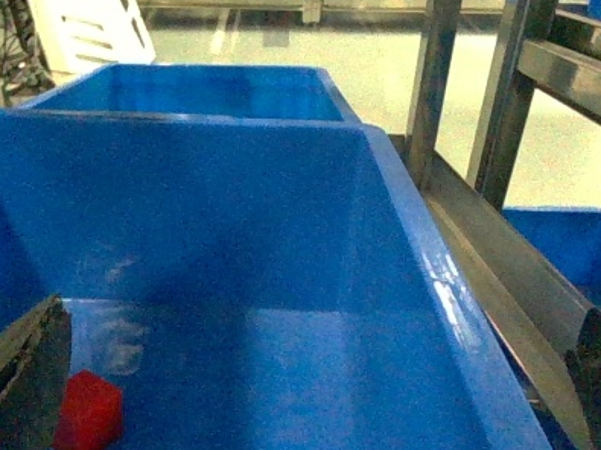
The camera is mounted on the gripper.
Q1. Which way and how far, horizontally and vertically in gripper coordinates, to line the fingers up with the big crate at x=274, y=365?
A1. 0.9 centimeters to the left, 28.5 centimeters down

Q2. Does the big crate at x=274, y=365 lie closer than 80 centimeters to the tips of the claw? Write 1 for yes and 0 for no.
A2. 1

